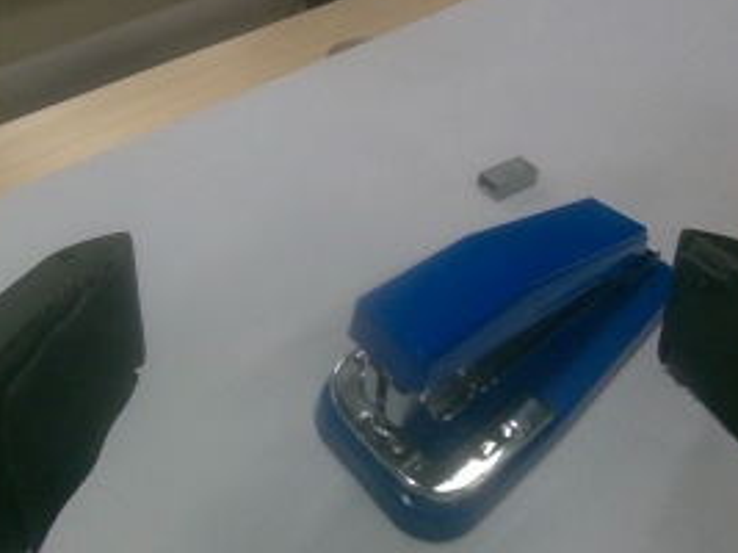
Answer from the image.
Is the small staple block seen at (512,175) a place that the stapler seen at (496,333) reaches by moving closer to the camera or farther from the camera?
farther
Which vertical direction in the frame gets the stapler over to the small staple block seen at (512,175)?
up
